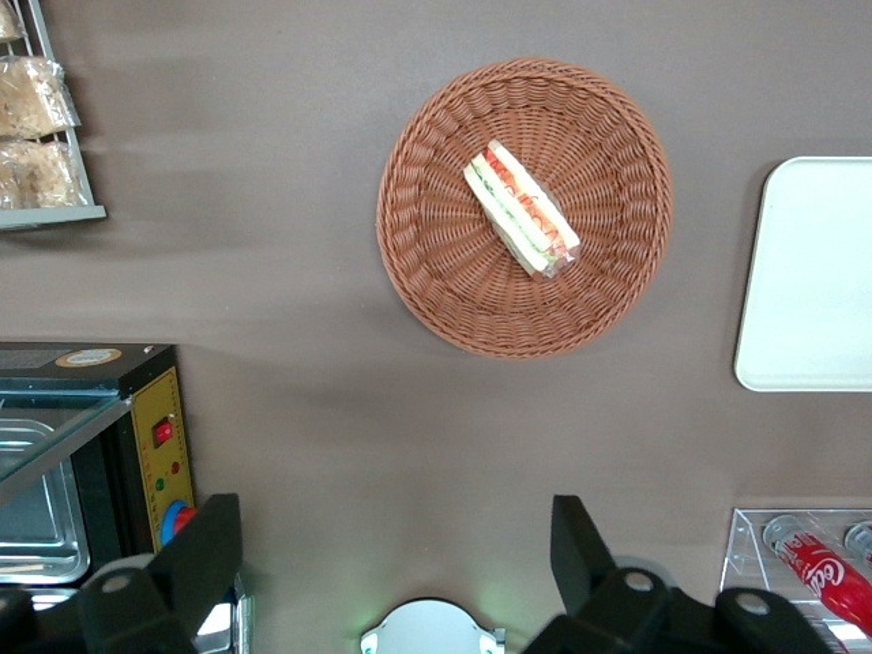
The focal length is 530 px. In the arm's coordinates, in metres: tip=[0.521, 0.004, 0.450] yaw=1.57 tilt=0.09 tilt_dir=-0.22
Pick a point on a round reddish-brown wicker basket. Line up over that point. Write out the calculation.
Round reddish-brown wicker basket: at (438, 273)
Going straight down, the gripper lands at: (433, 284)
Gap right in the image ≈ 0.005 m
Gap up in the image ≈ 0.012 m
Image right, in the arm's axes = (cos(yaw), sin(yaw)) = (cos(1.57), sin(1.57)) = (0.001, 1.000)
Image up, in the arm's axes = (-sin(yaw), cos(yaw)) = (-1.000, 0.001)
Move = gap right × image right + gap up × image up = 0.005 × (0.001, 1.000) + 0.012 × (-1.000, 0.001) = (-0.012, 0.005) m
Target = tip + move = (0.521, 0.004) + (-0.012, 0.005) = (0.509, 0.009) m
Distance to move = √((-0.012)² + 0.005²) = 0.013 m
Lined up to begin with (within 0.02 m)? 0.013 < 0.02, so yes
